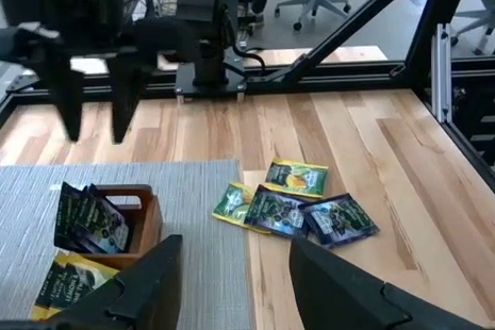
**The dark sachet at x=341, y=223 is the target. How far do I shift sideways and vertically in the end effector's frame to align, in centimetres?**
right: 14 centimetres; down: 12 centimetres

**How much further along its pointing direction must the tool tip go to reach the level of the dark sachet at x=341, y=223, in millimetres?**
276 millimetres

